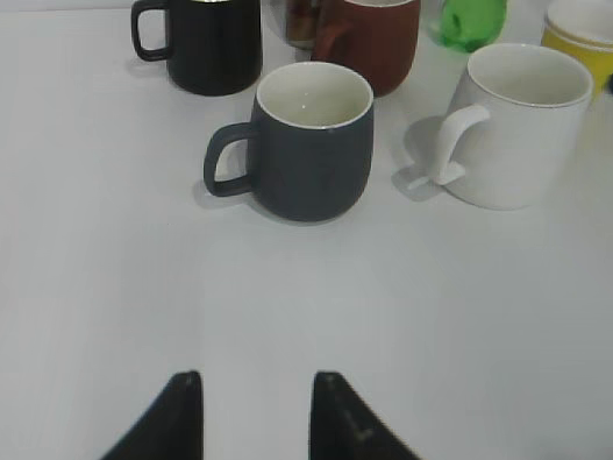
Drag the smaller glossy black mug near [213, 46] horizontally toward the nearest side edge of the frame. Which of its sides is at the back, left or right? right
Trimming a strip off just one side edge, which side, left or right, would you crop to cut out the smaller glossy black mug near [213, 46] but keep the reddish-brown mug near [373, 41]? left
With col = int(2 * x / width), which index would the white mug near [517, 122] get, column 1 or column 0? column 1
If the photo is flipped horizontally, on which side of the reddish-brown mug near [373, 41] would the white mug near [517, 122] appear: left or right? left
